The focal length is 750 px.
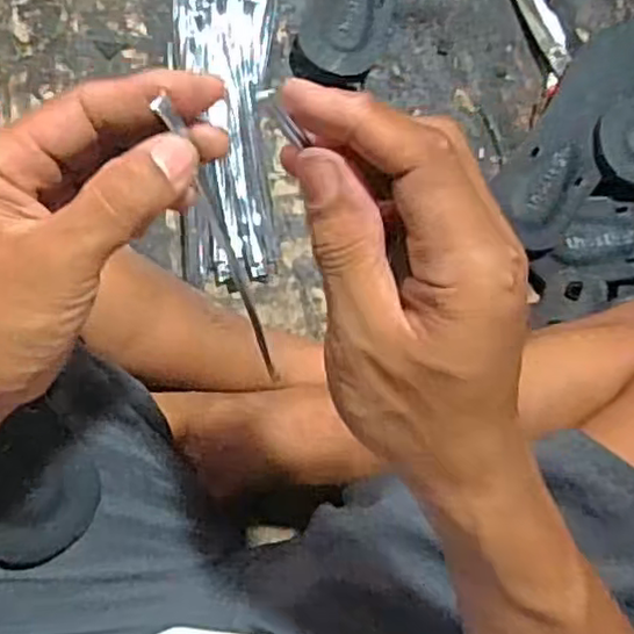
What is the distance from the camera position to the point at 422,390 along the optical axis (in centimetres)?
24.8

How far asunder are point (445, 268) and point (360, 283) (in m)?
0.027

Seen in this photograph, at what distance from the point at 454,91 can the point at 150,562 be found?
17.96 inches

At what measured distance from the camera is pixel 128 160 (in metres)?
0.236

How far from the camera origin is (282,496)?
0.530 metres

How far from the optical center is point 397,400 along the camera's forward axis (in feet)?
0.830

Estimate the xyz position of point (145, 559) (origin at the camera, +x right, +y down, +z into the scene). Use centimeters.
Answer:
(-9.8, 13.6, 42.5)

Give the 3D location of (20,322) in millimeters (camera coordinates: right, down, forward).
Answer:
(-96, 2, 233)

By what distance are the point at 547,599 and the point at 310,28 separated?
1.607 feet

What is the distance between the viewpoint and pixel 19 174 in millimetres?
240

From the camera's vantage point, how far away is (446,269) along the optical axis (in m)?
0.234

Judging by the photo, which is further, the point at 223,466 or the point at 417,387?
the point at 223,466

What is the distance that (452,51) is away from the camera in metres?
0.653

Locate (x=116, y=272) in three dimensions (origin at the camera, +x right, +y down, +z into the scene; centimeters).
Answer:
(-12.9, -2.9, 46.7)

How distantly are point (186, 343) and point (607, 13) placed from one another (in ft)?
1.485

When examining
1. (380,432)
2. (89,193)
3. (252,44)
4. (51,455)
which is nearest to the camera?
(89,193)

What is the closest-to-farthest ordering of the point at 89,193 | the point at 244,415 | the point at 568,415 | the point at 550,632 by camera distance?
the point at 89,193 < the point at 550,632 < the point at 568,415 < the point at 244,415

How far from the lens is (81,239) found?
0.748ft

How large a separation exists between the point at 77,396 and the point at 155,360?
0.080 m

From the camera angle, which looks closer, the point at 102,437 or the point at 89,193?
the point at 89,193

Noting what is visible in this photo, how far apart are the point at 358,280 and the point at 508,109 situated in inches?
18.23

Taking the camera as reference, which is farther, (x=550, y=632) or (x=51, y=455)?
(x=51, y=455)

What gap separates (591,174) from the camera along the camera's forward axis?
0.620 meters
